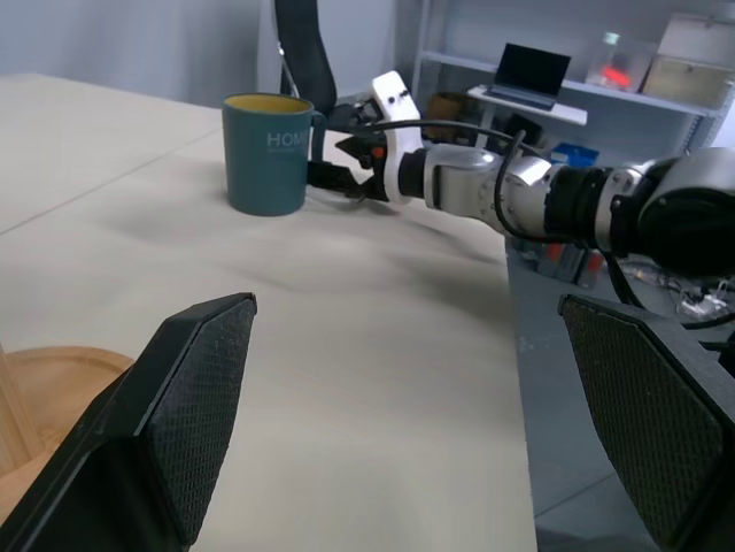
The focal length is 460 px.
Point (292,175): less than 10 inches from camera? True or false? False
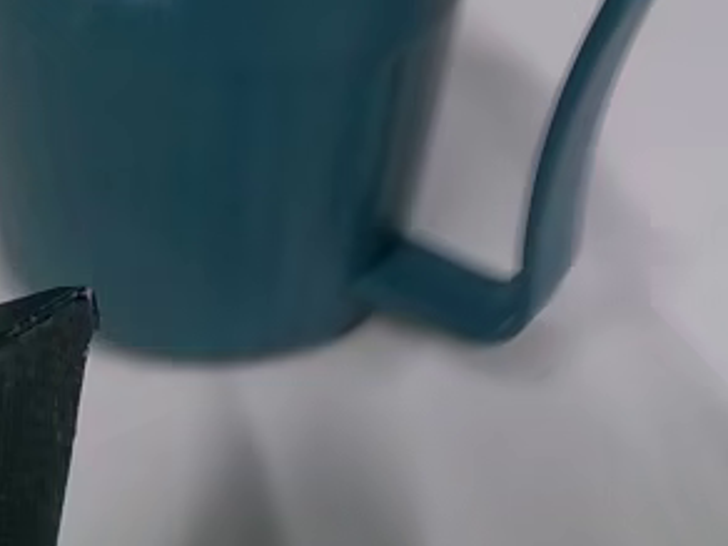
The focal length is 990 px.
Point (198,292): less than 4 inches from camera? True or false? False
